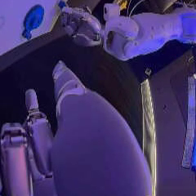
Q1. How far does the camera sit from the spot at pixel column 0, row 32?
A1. 14.9 cm.

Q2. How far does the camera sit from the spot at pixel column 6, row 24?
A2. 15.2 cm.

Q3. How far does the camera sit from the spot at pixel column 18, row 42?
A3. 23.4 cm.

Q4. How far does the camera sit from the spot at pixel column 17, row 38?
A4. 22.2 cm.

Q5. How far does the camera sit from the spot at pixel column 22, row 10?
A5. 17.3 cm.

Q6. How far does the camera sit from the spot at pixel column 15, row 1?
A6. 13.8 cm.

